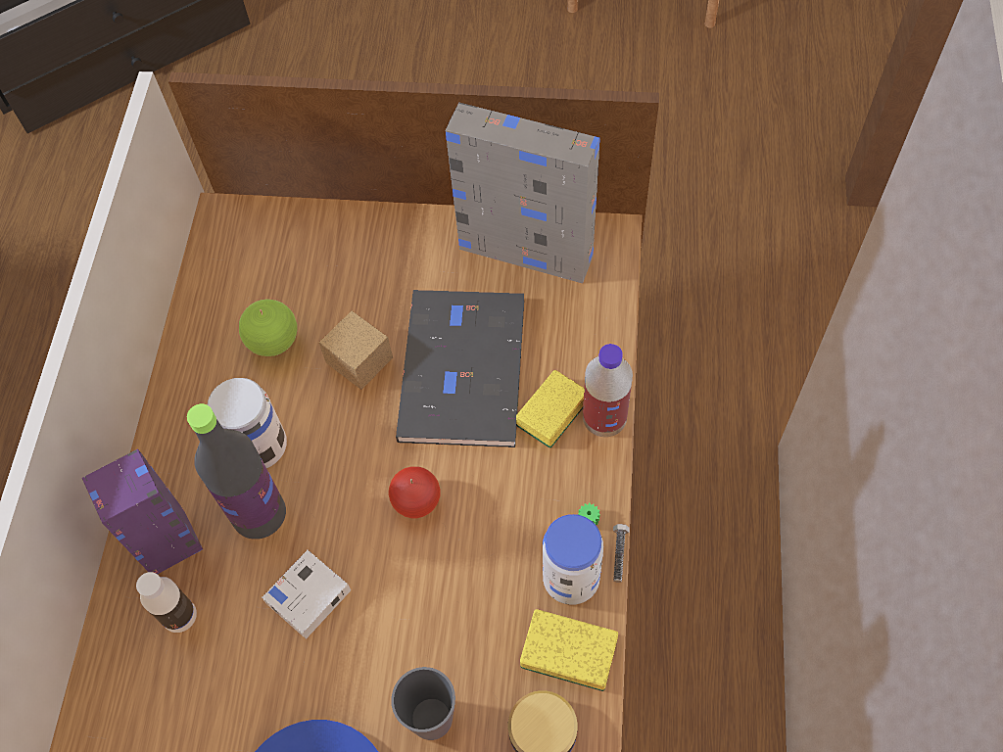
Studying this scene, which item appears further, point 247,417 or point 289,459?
point 289,459

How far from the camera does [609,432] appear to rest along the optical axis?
159.2 cm

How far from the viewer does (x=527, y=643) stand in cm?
143.8

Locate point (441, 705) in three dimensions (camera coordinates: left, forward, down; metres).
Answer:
(0.076, 1.430, 0.415)

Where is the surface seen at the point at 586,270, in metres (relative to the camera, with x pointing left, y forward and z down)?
(-0.129, 1.726, -0.160)

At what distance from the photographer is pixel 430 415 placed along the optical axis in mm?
1610

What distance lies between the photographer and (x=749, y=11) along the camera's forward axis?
312.1 centimetres

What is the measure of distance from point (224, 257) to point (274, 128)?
0.220 meters

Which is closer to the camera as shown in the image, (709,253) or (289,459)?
(289,459)

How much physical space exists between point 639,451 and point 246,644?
3.980ft

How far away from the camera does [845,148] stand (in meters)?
2.880

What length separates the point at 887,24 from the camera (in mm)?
3077

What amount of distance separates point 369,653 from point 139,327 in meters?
0.574

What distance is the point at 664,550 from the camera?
2.386 meters

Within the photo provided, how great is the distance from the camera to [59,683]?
1441 mm

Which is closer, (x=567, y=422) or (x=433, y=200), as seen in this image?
(x=567, y=422)

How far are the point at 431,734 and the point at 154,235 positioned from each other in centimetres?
82.2
